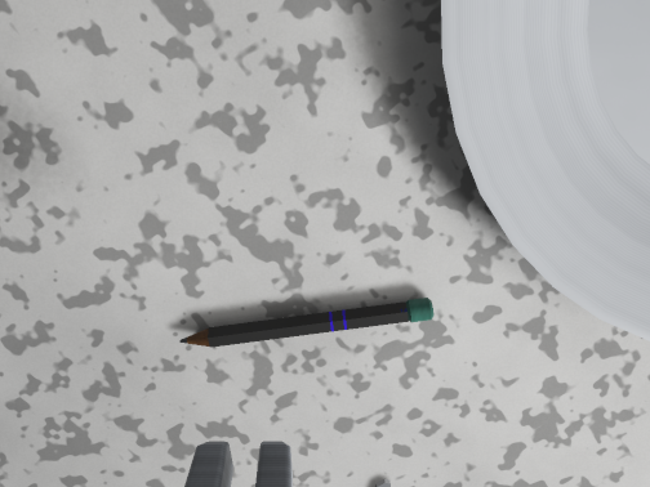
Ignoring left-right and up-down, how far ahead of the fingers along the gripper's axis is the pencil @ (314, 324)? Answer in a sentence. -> The approach-axis offset between the TCP and the pencil @ (314, 324) is 59 mm.
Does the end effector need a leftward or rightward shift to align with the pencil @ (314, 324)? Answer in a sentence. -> To line up with the pencil @ (314, 324), the gripper must shift right.
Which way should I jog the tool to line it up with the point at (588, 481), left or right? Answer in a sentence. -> The point at (588, 481) lies to the gripper's right.
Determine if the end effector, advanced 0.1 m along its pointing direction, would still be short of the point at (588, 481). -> no
